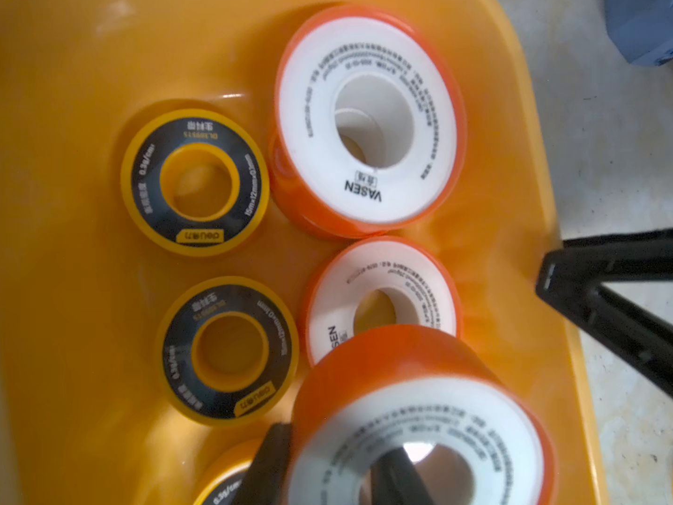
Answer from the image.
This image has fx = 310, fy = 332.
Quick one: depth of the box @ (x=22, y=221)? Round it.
around 9 centimeters
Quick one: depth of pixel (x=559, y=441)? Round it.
around 11 centimeters
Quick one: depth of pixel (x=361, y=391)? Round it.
around 7 centimeters
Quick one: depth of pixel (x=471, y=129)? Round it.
around 12 centimeters
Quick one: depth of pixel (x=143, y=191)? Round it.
around 11 centimeters
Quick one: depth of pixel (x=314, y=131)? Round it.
around 10 centimeters
